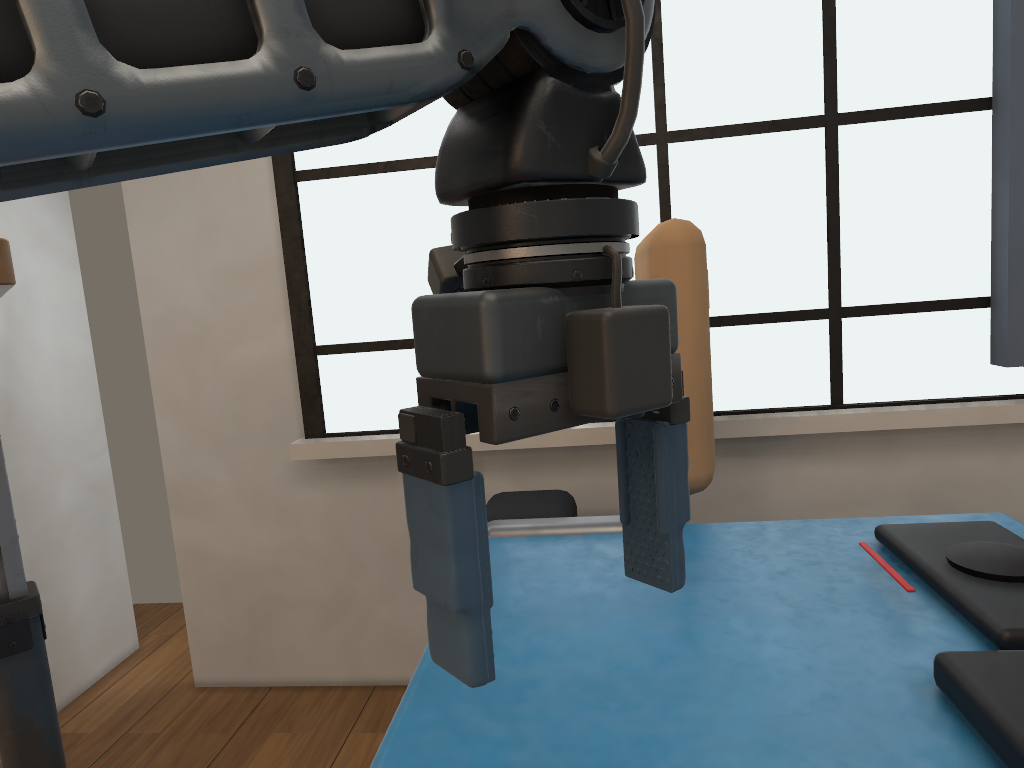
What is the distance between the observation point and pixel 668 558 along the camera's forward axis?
11.91 inches

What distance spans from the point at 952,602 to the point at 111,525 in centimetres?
267.1

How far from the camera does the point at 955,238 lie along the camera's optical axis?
1911mm

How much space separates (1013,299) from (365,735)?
2.147 m

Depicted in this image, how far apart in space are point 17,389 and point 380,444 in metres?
1.206

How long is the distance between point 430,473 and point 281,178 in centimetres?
206.2

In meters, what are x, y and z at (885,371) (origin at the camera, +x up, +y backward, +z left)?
(0.035, -1.979, -1.050)

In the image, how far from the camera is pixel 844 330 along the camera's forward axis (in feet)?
6.485

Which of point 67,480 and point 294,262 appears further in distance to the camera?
point 67,480

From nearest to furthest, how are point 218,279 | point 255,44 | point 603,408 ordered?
point 255,44 → point 603,408 → point 218,279

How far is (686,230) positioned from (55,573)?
2.286 metres

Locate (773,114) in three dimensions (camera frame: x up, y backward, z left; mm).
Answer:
(736, -1921, -714)

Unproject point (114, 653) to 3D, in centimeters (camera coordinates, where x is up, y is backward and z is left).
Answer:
(-99.4, -259.5, 146.6)

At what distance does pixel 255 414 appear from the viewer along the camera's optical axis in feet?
7.364

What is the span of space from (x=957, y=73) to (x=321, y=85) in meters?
2.201

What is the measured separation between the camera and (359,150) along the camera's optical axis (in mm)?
2066

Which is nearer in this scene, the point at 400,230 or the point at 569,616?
the point at 569,616

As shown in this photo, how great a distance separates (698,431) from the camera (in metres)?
1.527

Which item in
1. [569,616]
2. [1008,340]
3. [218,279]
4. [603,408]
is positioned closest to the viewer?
[603,408]

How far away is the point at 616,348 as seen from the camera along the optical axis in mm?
227

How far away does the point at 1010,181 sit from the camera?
179.0cm

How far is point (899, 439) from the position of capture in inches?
79.68

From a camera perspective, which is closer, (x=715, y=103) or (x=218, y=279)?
(x=715, y=103)
